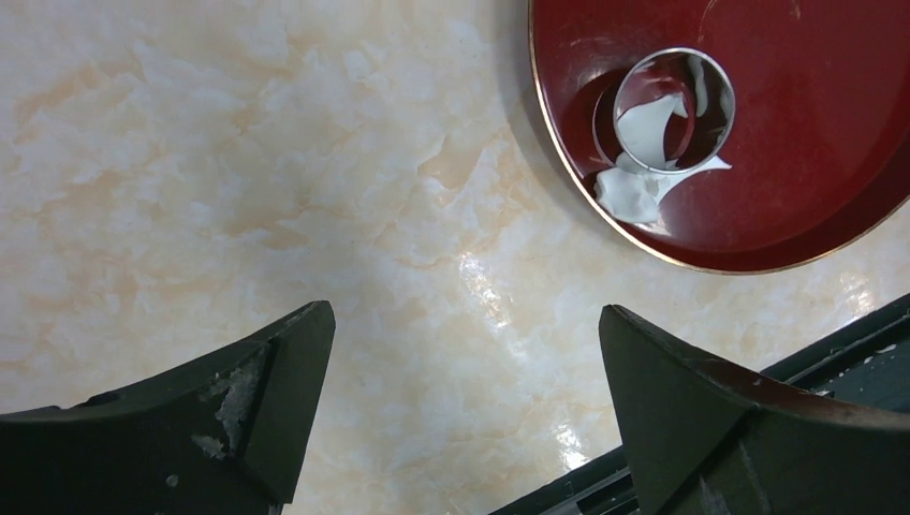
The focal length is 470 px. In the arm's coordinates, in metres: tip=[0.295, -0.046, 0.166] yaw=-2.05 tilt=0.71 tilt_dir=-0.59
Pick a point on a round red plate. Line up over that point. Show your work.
Round red plate: at (813, 54)
Going straight down, the gripper lands at: (439, 249)
Error right in the image ≈ 0.244 m
Error up in the image ≈ 0.127 m
Image right, in the arm's axes = (cos(yaw), sin(yaw)) = (cos(-2.05), sin(-2.05)) = (-0.461, -0.887)
Image up, in the arm's axes = (-sin(yaw), cos(yaw)) = (0.887, -0.461)
Move = error right · image right + error up · image up = 0.244 · (-0.461, -0.887) + 0.127 · (0.887, -0.461) = (0.000, -0.275) m
New position = tip + move = (0.295, -0.046) + (0.000, -0.275) = (0.295, -0.321) m
Distance to move = √(0.000² + (-0.275)²) = 0.275 m
Lined up to begin with (within 0.02 m)? 0.275 ≥ 0.02, so no
